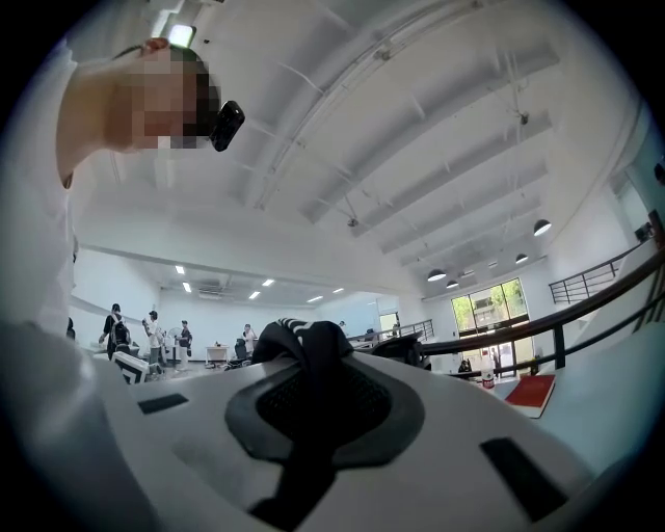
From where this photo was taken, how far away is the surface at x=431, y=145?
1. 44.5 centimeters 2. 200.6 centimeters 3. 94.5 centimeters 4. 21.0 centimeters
2
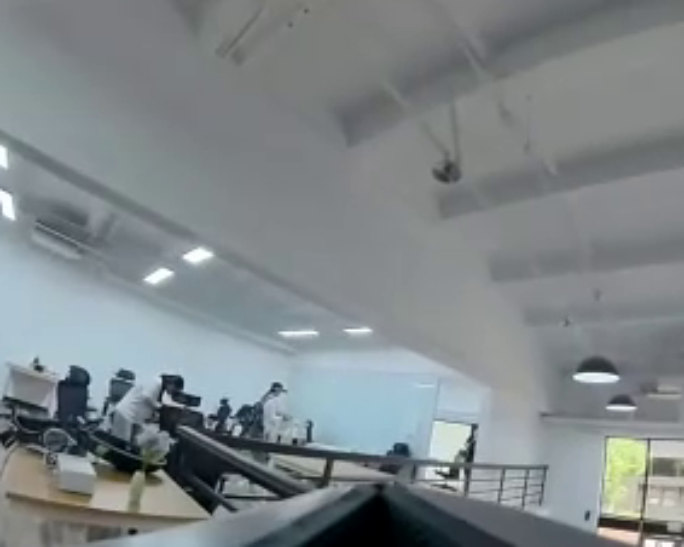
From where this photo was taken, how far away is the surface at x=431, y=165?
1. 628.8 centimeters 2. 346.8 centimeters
2
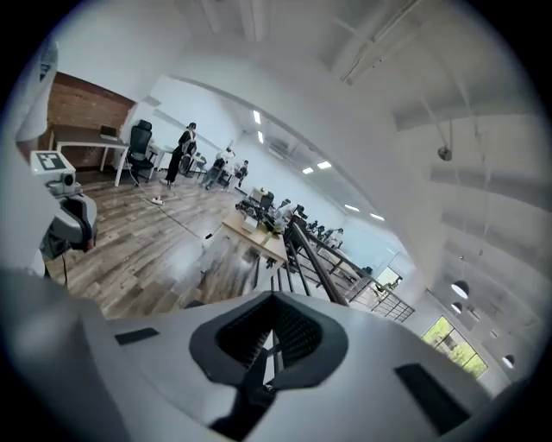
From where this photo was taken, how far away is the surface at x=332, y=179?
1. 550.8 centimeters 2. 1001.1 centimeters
1
